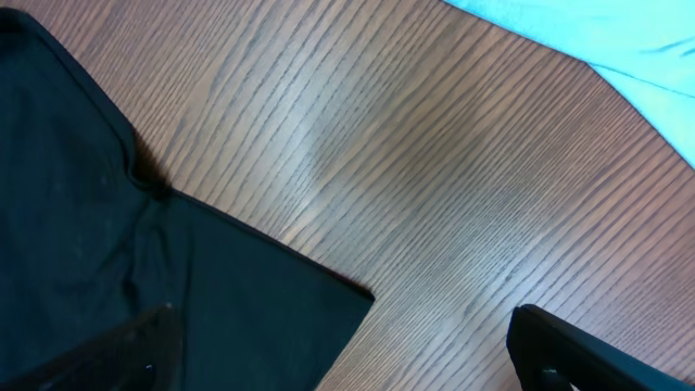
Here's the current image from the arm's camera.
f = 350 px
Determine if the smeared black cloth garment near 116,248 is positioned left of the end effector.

Yep.

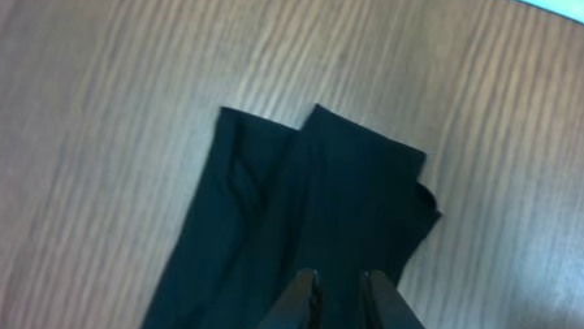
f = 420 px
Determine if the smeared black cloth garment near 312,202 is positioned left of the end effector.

Yep.

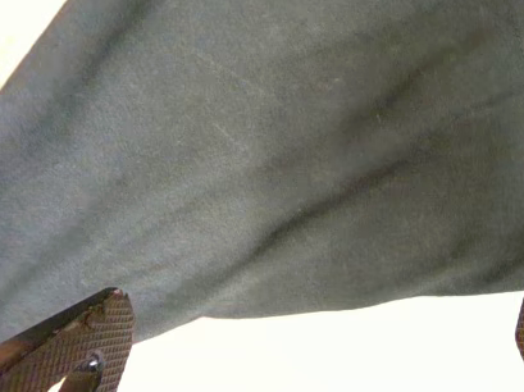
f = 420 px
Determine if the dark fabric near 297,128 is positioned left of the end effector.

Yep.

